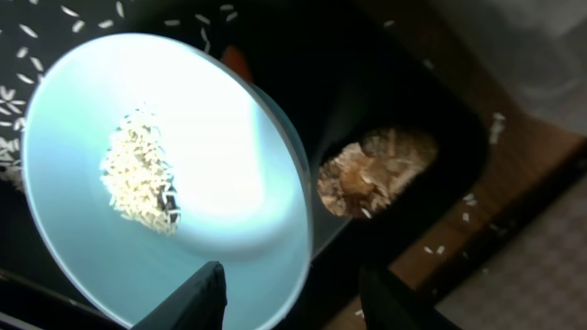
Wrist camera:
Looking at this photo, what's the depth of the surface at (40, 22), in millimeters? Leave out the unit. 144
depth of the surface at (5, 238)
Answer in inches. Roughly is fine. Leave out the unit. 6
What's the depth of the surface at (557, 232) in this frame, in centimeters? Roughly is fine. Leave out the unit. 20
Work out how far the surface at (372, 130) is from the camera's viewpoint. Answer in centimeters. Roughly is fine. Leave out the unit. 15
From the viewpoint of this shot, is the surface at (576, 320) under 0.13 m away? nope
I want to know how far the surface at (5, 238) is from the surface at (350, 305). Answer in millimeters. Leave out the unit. 184
